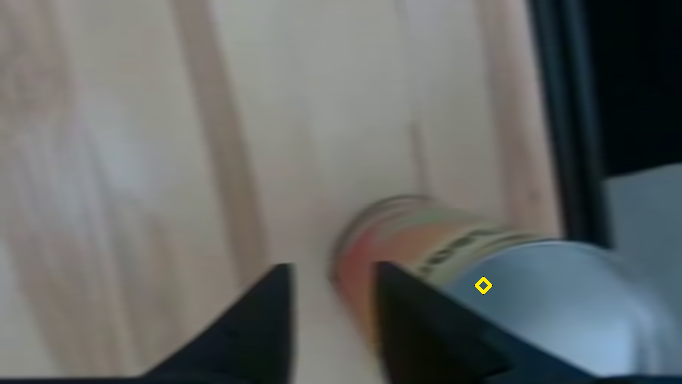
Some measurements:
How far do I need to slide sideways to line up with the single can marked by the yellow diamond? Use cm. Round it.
4 cm to the right

